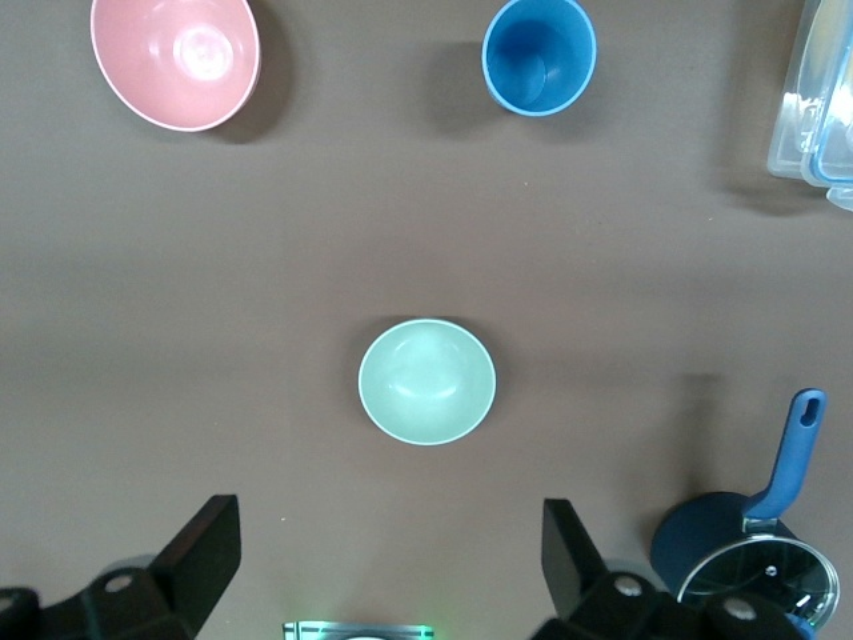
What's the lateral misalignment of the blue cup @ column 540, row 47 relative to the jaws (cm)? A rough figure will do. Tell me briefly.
About 11 centimetres right.
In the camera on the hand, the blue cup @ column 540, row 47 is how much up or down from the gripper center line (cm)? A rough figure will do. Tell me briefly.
A correction of 27 centimetres up.
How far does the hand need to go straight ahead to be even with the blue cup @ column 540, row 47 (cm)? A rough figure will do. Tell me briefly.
Approximately 32 centimetres.
